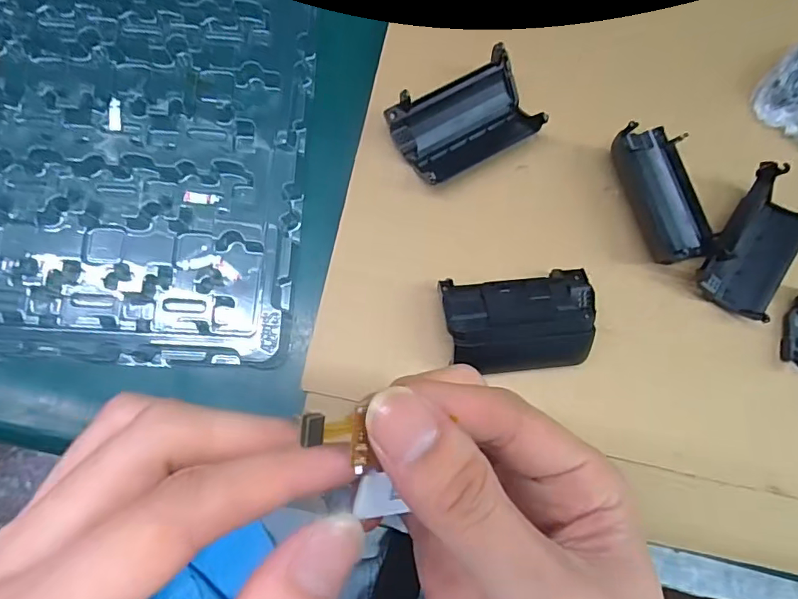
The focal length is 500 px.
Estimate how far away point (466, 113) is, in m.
0.252
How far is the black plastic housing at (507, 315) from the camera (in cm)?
24.4
